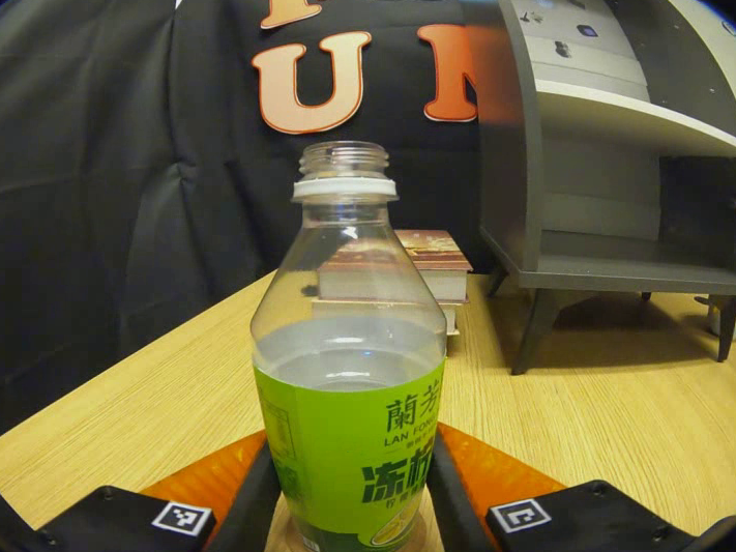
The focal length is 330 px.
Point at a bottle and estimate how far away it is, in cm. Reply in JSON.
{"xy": [346, 362], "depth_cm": 8.5}
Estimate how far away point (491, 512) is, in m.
0.06
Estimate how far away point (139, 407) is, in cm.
24.8
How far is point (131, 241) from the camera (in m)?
0.62
